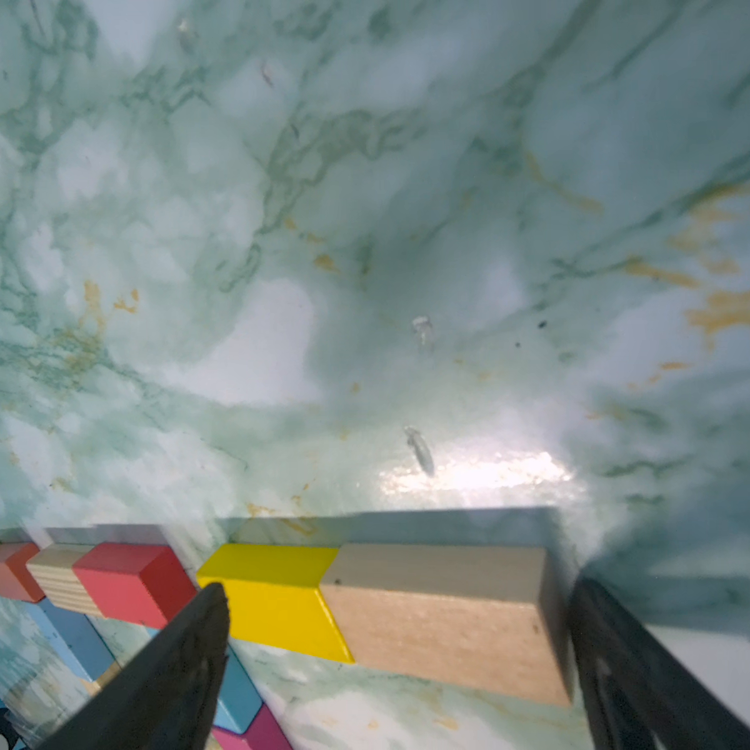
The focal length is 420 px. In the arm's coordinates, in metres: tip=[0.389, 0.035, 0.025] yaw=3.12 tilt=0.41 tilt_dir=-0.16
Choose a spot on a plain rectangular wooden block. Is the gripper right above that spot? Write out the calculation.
Plain rectangular wooden block: pixel (452, 615)
Going straight down, the gripper lands at: (401, 588)
Error right in the picture ≈ 0.013 m
Error up in the picture ≈ -0.001 m
Picture right, in the arm's axes = (cos(yaw), sin(yaw)) = (cos(3.12), sin(3.12)) = (-1.000, 0.022)
Picture up, in the arm's axes = (-sin(yaw), cos(yaw)) = (-0.022, -1.000)
Move = error right * picture right + error up * picture up = 0.013 * (-1.000, 0.022) + (-0.001) * (-0.022, -1.000) = (-0.013, 0.001) m
Goal = tip + move = (0.389, 0.035) + (-0.013, 0.001) = (0.376, 0.036) m
Length of the move = sqrt((-0.013)^2 + 0.001^2) = 0.013 m
Lined up (within 0.02 m)? 0.013 < 0.02, so yes
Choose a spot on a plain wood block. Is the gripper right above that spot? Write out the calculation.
Plain wood block: pixel (49, 566)
Going straight down, the gripper lands at: (401, 588)
Error right in the picture ≈ -0.188 m
Error up in the picture ≈ -0.080 m (as if seen from straight overhead; perspective puts the point's pixel above the landing spot)
Picture right, in the arm's axes = (cos(yaw), sin(yaw)) = (cos(3.12), sin(3.12)) = (-1.000, 0.022)
Picture up, in the arm's axes = (-sin(yaw), cos(yaw)) = (-0.022, -1.000)
Move = error right * picture right + error up * picture up = -0.188 * (-1.000, 0.022) + (-0.080) * (-0.022, -1.000) = (0.190, 0.076) m
Goal = tip + move = (0.389, 0.035) + (0.190, 0.076) = (0.579, 0.111) m
Length of the move = sqrt(0.190^2 + 0.076^2) = 0.205 m
Lined up (within 0.02 m)? 0.205 >= 0.02, so no
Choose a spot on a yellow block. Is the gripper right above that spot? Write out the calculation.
Yellow block: pixel (269, 576)
Going straight down, the gripper lands at: (401, 588)
Error right in the picture ≈ -0.043 m
Error up in the picture ≈ -0.018 m (as if seen from straight overhead; perspective puts the point's pixel above the landing spot)
Picture right, in the arm's axes = (cos(yaw), sin(yaw)) = (cos(3.12), sin(3.12)) = (-1.000, 0.022)
Picture up, in the arm's axes = (-sin(yaw), cos(yaw)) = (-0.022, -1.000)
Move = error right * picture right + error up * picture up = -0.043 * (-1.000, 0.022) + (-0.018) * (-0.022, -1.000) = (0.043, 0.017) m
Goal = tip + move = (0.389, 0.035) + (0.043, 0.017) = (0.432, 0.052) m
Length of the move = sqrt(0.043^2 + 0.017^2) = 0.046 m
Lined up (within 0.02 m)? 0.046 >= 0.02, so no
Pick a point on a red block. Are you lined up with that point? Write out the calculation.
Red block: pixel (140, 587)
Going straight down, the gripper lands at: (401, 588)
Error right in the picture ≈ -0.111 m
Error up in the picture ≈ -0.054 m
Picture right, in the arm's axes = (cos(yaw), sin(yaw)) = (cos(3.12), sin(3.12)) = (-1.000, 0.022)
Picture up, in the arm's axes = (-sin(yaw), cos(yaw)) = (-0.022, -1.000)
Move = error right * picture right + error up * picture up = -0.111 * (-1.000, 0.022) + (-0.054) * (-0.022, -1.000) = (0.112, 0.052) m
Goal = tip + move = (0.389, 0.035) + (0.112, 0.052) = (0.501, 0.087) m
Length of the move = sqrt(0.112^2 + 0.052^2) = 0.123 m
Lined up (within 0.02 m)? 0.123 >= 0.02, so no
